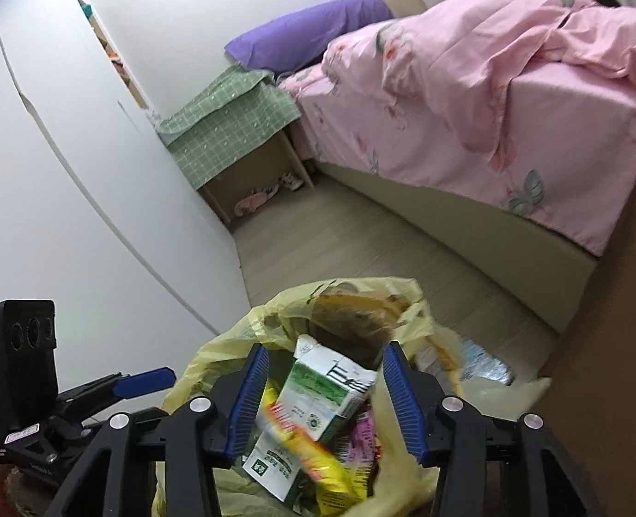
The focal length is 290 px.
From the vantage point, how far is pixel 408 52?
1.159 ft

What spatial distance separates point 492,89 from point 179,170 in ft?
4.591

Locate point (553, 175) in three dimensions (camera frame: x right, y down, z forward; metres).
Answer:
(0.363, -0.137, 0.318)

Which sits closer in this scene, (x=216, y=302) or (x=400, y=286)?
(x=400, y=286)

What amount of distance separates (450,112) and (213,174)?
4.334 feet

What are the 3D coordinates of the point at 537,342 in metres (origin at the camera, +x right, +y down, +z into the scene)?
(0.533, 0.194, 0.520)

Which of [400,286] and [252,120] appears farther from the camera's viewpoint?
[252,120]

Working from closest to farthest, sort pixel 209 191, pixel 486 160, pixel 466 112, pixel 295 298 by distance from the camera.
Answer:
1. pixel 295 298
2. pixel 466 112
3. pixel 486 160
4. pixel 209 191

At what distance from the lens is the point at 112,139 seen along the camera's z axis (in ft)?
2.069

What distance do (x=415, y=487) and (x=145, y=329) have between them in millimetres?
461

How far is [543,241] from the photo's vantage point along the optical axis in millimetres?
410

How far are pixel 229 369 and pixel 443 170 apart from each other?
612mm

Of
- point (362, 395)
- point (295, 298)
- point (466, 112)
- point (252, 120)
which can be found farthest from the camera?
point (252, 120)

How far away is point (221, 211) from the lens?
1860mm

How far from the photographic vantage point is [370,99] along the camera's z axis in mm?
693

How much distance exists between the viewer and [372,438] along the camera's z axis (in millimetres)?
188

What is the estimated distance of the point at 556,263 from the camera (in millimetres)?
398

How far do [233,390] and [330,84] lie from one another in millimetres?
1146

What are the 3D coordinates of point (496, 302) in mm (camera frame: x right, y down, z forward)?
(482, 112, 657)

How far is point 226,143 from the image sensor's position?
137.9cm

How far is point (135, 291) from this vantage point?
0.445 metres

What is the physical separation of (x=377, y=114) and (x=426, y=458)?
0.814 m
